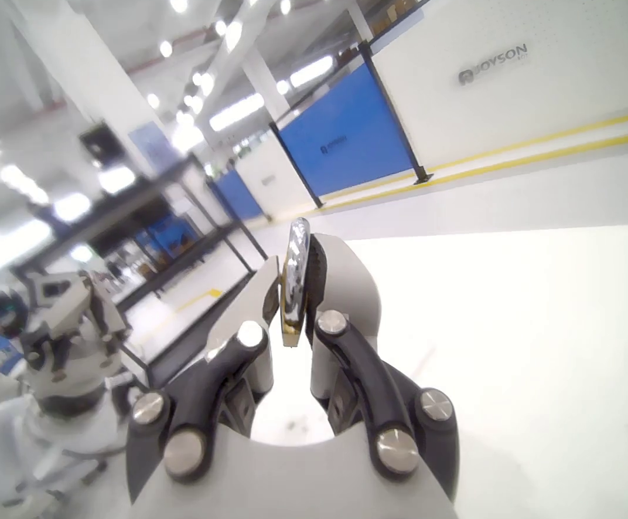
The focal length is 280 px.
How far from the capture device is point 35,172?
4.410 m

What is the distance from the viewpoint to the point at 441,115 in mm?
2022

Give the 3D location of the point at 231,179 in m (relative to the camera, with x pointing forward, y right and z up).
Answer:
(4.246, -1.264, 1.225)

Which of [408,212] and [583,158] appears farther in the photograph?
[408,212]

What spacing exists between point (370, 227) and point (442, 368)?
6.614ft

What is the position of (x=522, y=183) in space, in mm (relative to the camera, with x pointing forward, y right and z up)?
(1590, 1171, 430)

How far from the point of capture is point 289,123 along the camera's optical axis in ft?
9.346

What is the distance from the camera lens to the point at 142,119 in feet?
11.040

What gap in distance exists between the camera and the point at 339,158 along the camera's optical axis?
9.165 ft

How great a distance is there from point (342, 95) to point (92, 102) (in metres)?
2.776

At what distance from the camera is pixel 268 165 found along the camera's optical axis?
136.18 inches

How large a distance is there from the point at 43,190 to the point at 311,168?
16.166 ft

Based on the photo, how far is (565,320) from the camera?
0.290 m

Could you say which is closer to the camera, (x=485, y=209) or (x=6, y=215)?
(x=485, y=209)

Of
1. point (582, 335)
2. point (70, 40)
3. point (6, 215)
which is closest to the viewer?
point (582, 335)

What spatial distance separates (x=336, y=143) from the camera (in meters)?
2.681

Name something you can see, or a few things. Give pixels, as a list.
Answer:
- lock [294, 283]

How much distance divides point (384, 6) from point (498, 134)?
609.0 cm
